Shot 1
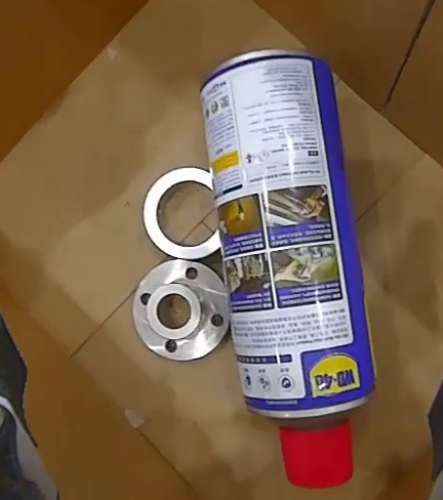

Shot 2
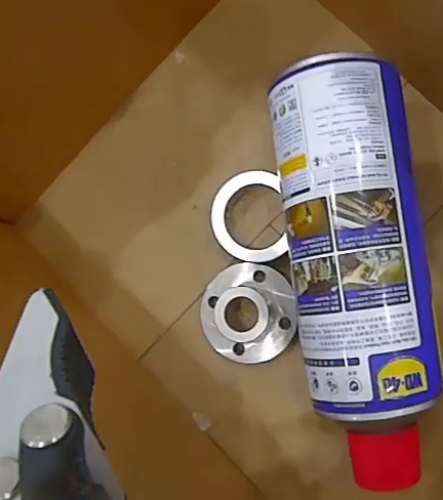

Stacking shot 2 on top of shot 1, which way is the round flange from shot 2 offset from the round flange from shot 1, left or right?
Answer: right
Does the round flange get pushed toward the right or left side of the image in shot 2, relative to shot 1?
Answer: right
